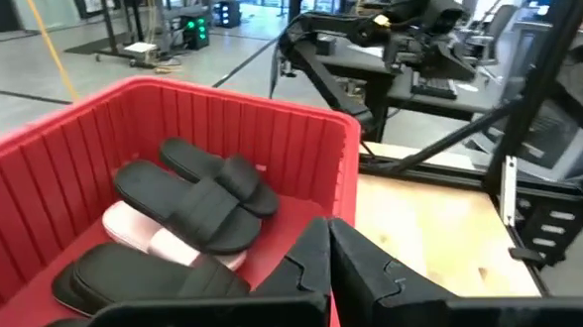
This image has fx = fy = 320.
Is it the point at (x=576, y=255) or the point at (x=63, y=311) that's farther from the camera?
point at (x=576, y=255)
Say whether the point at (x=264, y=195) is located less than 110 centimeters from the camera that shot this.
yes
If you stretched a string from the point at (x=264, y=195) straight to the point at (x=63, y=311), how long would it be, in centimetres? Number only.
32.8
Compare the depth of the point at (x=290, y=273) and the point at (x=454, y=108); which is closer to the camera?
point at (x=290, y=273)
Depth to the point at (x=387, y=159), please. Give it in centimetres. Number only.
86.5
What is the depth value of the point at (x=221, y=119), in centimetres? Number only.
62.3
